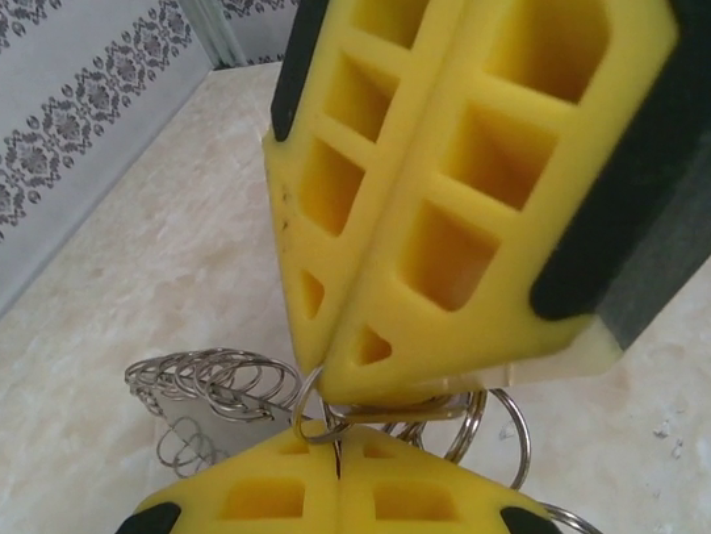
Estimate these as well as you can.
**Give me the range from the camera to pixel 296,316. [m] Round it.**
0.07 m

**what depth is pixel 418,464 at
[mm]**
76 mm

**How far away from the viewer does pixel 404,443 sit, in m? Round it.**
0.08 m

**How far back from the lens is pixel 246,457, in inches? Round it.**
3 in

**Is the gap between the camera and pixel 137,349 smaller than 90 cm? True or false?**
True

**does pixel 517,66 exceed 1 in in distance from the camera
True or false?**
True

